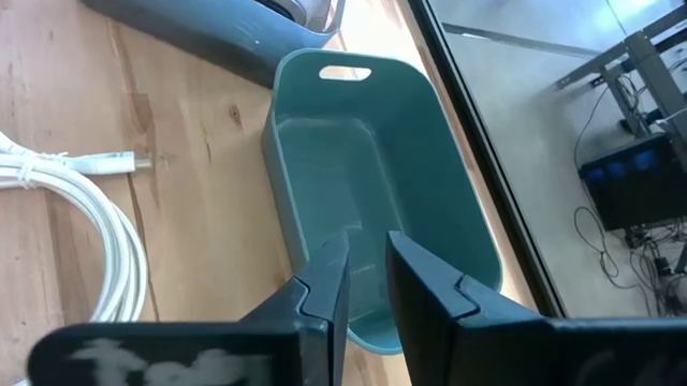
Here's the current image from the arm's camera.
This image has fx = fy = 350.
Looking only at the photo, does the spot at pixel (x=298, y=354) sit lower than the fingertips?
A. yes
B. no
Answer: A
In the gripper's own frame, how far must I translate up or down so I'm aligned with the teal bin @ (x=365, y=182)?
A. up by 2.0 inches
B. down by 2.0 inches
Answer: B
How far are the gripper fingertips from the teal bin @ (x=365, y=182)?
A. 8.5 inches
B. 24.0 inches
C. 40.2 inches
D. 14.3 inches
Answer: A
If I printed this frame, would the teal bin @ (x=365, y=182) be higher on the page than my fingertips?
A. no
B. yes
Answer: B
